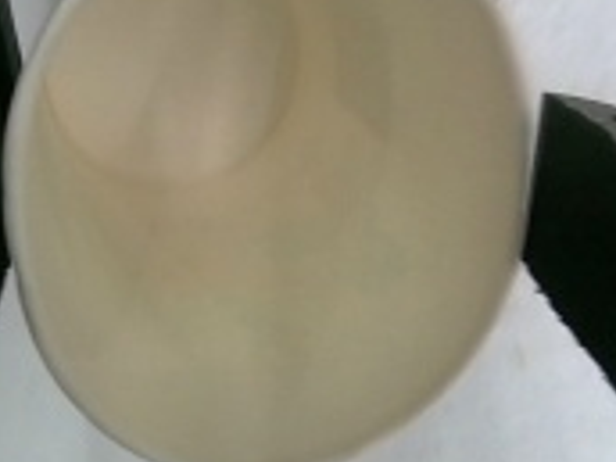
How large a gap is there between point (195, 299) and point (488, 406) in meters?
0.115

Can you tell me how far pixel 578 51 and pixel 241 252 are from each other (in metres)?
0.153

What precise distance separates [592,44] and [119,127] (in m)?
0.161

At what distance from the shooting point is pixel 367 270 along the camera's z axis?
0.120 metres

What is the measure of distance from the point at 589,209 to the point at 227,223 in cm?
6.1

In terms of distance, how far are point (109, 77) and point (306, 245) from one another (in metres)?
0.048

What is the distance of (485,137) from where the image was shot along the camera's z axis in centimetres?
10.6

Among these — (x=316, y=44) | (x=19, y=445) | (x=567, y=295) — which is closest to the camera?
(x=567, y=295)

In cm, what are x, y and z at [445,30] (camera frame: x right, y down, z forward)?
(1.7, -2.6, 10.3)

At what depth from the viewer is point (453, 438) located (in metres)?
0.204

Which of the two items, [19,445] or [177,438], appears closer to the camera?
[177,438]

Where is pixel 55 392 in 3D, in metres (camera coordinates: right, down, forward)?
(-0.061, 0.039, 0.183)

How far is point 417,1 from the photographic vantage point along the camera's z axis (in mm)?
102

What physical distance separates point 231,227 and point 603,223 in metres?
0.062

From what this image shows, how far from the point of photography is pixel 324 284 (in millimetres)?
121

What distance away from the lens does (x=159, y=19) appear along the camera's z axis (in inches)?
5.36

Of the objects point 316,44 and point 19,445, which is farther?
point 19,445

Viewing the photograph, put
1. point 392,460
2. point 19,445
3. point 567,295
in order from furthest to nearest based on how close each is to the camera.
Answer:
1. point 392,460
2. point 19,445
3. point 567,295

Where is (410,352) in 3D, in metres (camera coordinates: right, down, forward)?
(0.013, 0.016, 0.107)

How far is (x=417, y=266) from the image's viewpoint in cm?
11.5

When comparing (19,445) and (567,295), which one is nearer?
(567,295)

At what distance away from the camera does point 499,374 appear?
8.29 inches

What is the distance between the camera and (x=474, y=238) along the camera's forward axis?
0.356 feet
